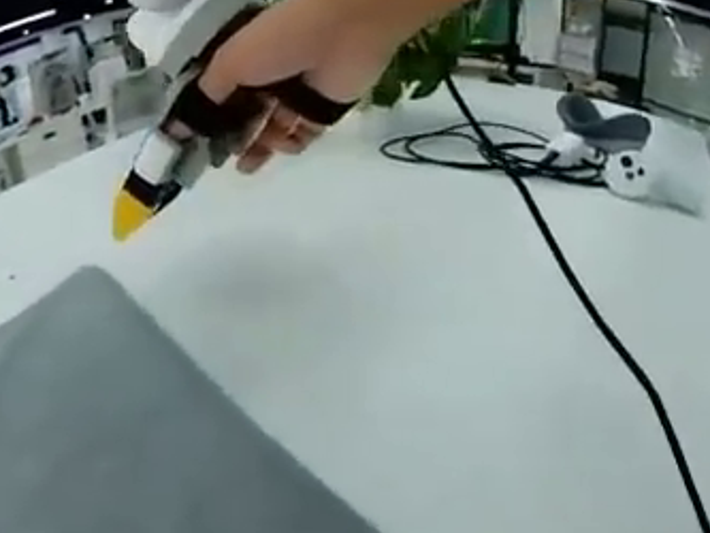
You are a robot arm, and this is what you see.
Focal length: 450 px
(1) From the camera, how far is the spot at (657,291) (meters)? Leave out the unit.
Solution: 0.299
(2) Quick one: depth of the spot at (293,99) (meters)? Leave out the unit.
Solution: 0.274
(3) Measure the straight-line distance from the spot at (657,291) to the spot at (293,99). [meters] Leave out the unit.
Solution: 0.299
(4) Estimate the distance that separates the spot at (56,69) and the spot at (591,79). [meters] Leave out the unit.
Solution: 6.442
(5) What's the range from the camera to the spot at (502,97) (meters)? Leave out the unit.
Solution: 1.156
